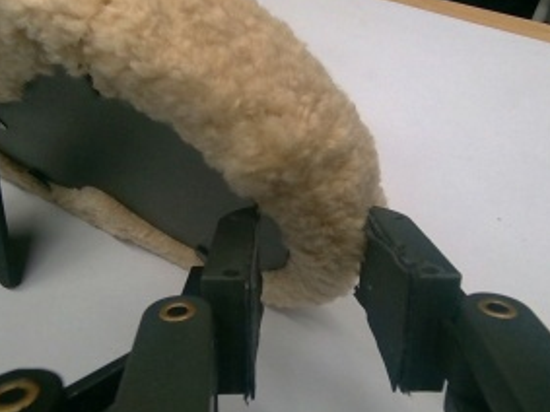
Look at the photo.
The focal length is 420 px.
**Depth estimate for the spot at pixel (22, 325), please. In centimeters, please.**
16.1 centimeters.

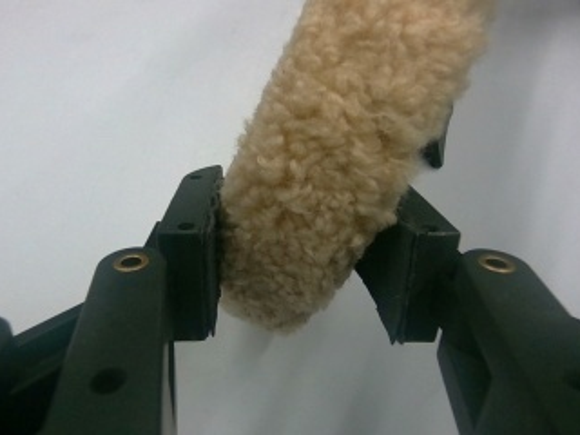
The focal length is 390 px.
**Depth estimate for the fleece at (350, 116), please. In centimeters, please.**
7.9 centimeters.

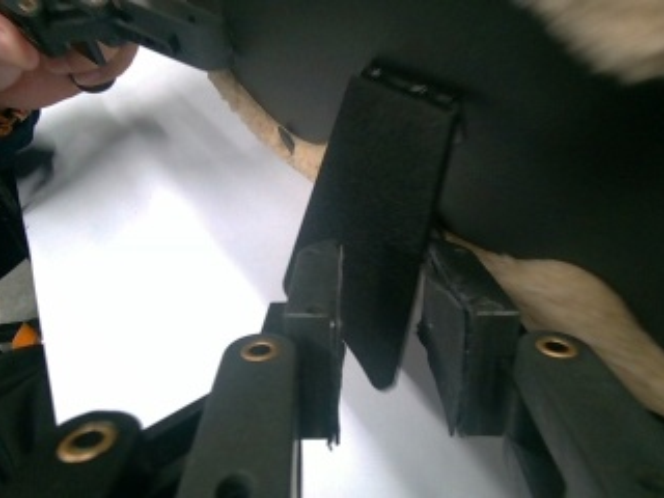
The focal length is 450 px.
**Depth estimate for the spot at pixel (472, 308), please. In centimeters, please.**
7.0 centimeters.

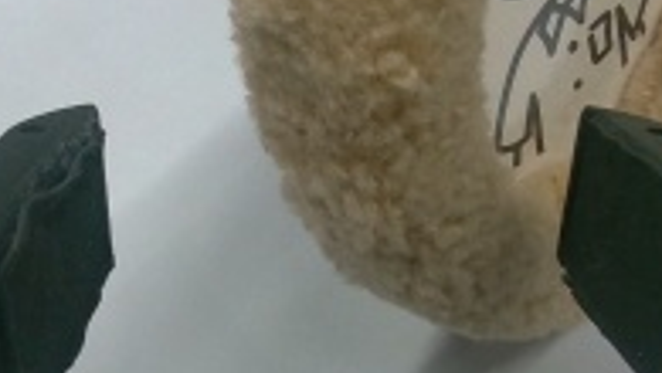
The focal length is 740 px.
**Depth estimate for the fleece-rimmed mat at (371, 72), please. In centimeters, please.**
9.9 centimeters.

